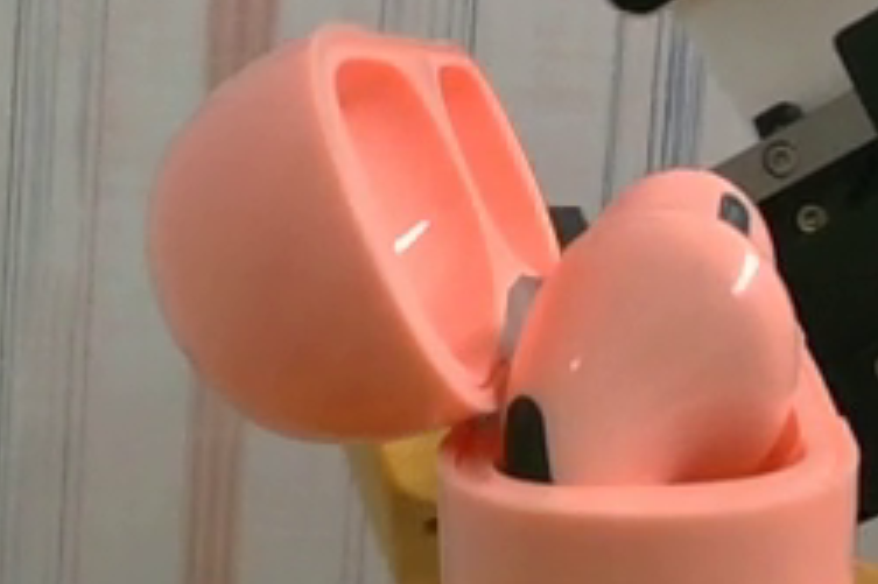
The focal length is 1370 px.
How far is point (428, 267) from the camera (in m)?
0.07
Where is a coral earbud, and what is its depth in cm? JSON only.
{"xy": [659, 351], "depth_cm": 6.6}
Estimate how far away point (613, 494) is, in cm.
6.2
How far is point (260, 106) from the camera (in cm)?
6.6
